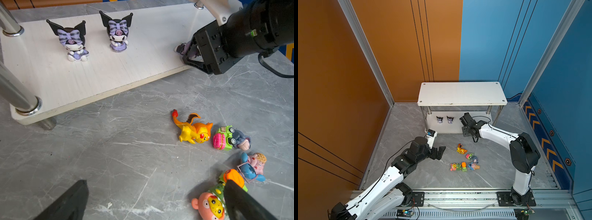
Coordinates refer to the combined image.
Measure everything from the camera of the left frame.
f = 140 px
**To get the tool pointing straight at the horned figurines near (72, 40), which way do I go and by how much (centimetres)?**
left: 13.2 / up: 7.5

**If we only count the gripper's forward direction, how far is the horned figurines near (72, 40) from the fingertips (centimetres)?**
18.1

